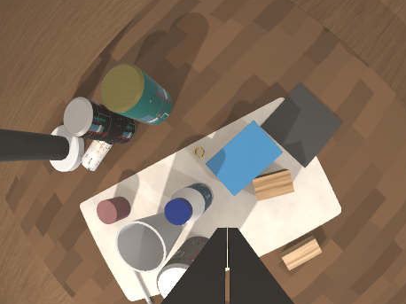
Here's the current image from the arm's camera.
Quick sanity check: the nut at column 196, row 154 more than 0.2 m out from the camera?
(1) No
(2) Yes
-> 2
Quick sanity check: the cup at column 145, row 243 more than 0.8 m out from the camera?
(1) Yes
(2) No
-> 2
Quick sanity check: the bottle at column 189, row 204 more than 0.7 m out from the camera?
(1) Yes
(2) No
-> 2
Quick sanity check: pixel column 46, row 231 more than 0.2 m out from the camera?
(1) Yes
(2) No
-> 1
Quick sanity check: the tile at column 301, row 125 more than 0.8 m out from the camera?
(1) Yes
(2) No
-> 2
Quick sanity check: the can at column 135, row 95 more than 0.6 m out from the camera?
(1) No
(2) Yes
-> 1
